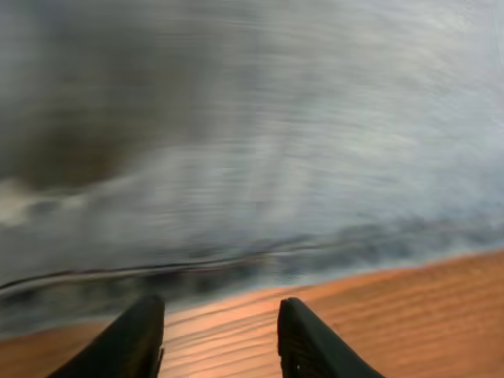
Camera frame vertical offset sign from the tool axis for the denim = up
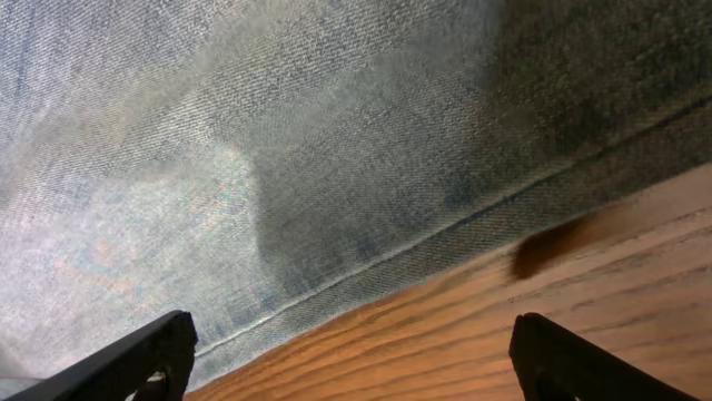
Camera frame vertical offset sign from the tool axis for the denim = up
